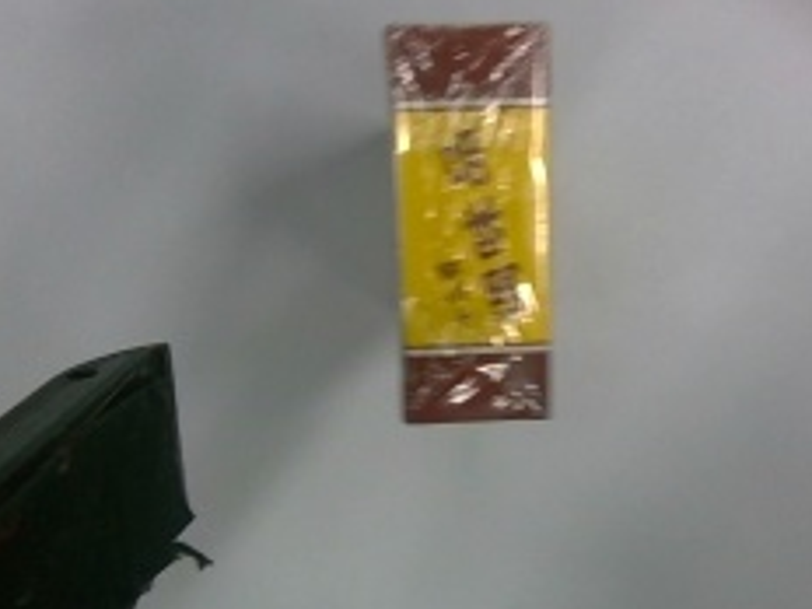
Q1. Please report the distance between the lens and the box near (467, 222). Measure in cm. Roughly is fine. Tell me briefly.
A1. From the viewpoint of this photo, the box near (467, 222) is 11 centimeters away.

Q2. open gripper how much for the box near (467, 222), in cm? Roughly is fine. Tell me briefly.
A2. From the image, the width of the box near (467, 222) is estimated at 2 centimeters.

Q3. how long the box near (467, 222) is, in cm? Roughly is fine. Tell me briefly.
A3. The span of the box near (467, 222) along its longest direction is 6 centimeters.

